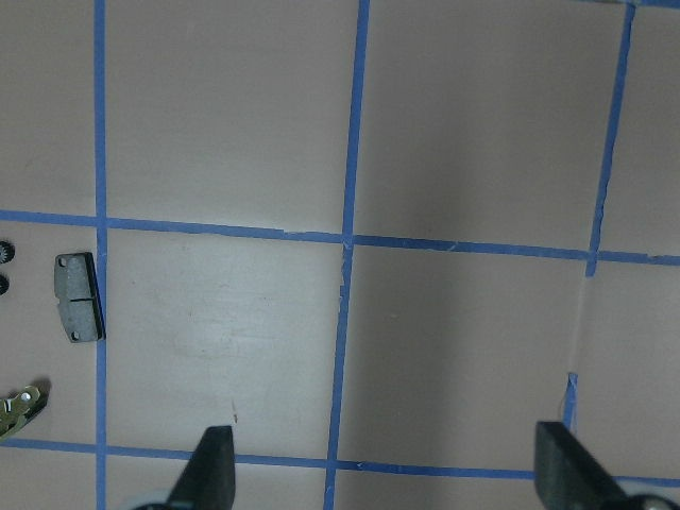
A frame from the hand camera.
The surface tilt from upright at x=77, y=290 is 89 degrees.
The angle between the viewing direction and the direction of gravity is 9 degrees.
